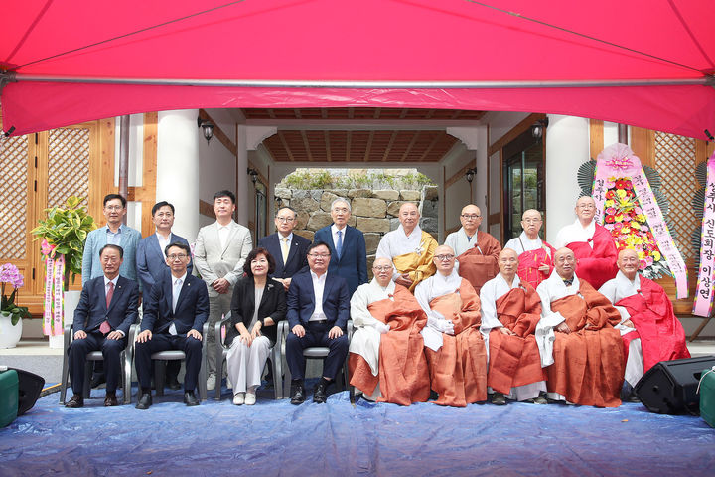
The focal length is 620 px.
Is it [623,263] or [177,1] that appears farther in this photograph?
[623,263]

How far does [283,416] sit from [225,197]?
1.95 m

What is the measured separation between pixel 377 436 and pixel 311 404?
3.17 feet

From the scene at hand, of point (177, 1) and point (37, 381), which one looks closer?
point (177, 1)

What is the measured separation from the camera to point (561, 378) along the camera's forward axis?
4.48 m

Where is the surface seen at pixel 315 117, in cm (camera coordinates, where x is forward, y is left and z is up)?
(988, 67, 191)

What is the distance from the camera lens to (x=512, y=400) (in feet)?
15.1

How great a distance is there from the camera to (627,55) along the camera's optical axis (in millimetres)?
2504

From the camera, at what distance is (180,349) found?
457 cm

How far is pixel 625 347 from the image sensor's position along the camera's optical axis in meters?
4.64

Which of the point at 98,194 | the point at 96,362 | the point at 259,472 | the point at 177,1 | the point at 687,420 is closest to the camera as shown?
the point at 177,1

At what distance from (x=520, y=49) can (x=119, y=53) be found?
1618mm

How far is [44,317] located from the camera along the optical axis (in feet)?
19.3

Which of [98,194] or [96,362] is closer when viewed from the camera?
[96,362]

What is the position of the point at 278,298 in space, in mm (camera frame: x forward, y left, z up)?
(4879, 618, -470)

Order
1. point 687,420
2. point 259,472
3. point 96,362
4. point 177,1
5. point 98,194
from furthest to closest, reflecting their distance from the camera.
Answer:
point 98,194 → point 96,362 → point 687,420 → point 259,472 → point 177,1

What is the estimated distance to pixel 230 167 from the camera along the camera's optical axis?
357 inches

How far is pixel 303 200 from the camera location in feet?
56.9

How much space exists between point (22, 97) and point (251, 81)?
36.2 inches

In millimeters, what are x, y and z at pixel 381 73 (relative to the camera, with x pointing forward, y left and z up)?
(2660, -104, 705)

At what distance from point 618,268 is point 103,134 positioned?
17.1 feet

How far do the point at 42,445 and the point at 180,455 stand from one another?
815 mm

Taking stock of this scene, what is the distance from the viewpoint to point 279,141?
12148 mm
